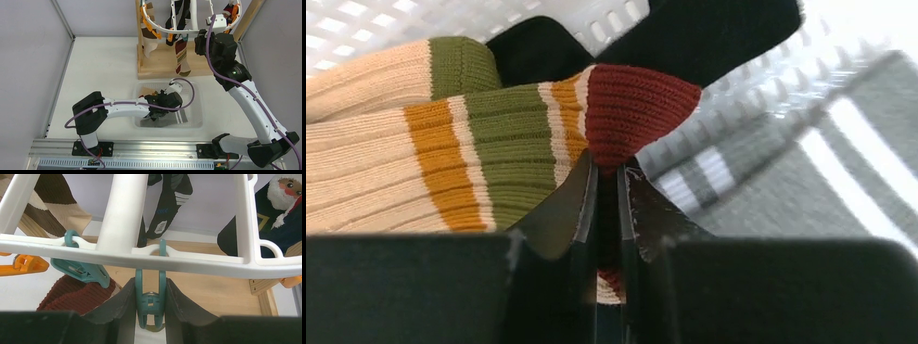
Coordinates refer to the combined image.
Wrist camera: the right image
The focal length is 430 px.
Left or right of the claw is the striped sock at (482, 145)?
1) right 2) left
2
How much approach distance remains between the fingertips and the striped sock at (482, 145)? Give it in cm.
1.5 centimetres
